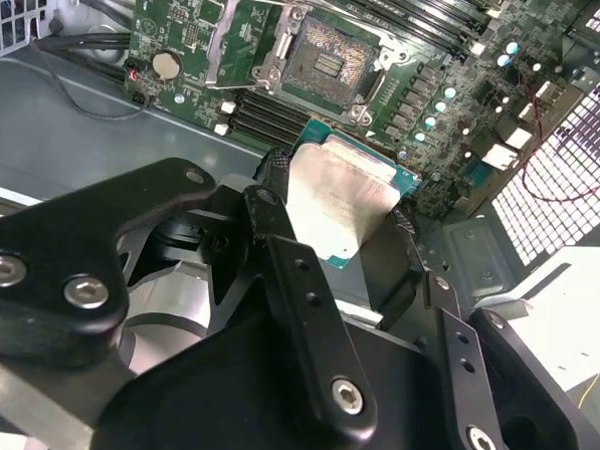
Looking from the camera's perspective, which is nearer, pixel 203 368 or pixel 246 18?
pixel 203 368

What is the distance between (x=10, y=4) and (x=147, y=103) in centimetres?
10.1

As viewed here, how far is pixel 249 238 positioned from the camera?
0.097m

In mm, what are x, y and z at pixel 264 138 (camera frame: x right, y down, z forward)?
(-30, -74, 338)

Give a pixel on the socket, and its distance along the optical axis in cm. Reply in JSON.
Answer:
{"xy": [327, 65], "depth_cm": 29.4}

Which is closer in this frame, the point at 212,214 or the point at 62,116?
the point at 212,214

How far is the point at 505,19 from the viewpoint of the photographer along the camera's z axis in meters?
0.270

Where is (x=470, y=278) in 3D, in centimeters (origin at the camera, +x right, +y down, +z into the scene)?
(12.1, 3.8, 27.9)

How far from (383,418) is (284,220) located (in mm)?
54

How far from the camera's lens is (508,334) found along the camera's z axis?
10.5 cm

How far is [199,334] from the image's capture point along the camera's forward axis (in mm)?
389

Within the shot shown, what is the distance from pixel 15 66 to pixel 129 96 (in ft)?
0.266

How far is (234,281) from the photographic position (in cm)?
10.1

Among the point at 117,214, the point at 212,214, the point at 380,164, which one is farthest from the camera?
the point at 380,164

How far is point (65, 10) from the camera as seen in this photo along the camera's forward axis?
304mm

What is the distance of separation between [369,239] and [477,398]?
8.3 cm

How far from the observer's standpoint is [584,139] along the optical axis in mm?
253

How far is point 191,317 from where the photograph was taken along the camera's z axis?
0.391 metres
